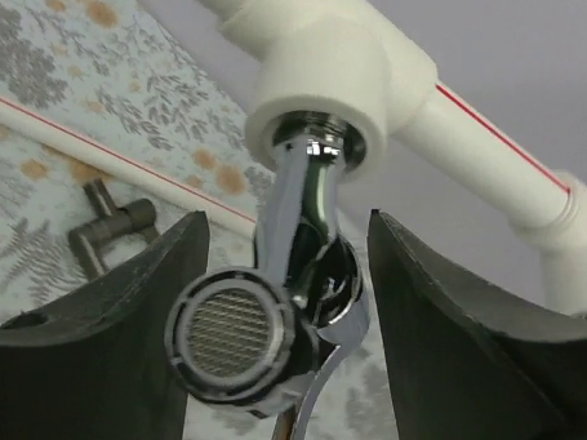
- A laser rangefinder at the camera fires one pulse that strikes both the shiny silver faucet and the white tee fitting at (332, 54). Does the reflection off the shiny silver faucet come back later?
- no
- If someone denied that the white tee fitting is nearer the camera than the shiny silver faucet, would they be right or wrong?
- right
